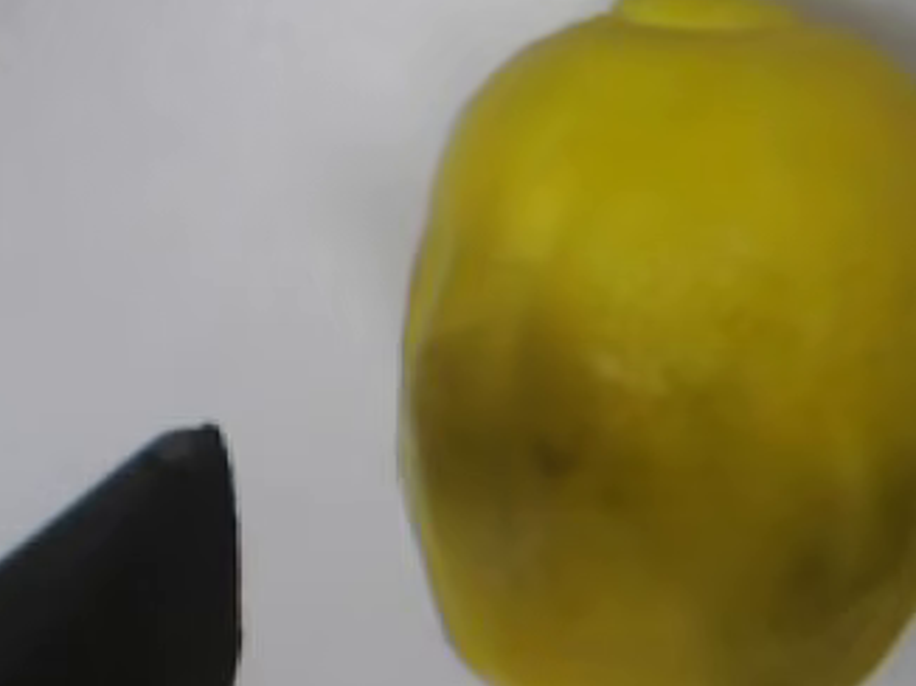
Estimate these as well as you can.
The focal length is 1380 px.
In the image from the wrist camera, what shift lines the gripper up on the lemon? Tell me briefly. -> Go 0.8 centimetres right and 1.7 centimetres up.
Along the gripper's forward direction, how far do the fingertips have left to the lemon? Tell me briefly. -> 0.6 centimetres ahead.
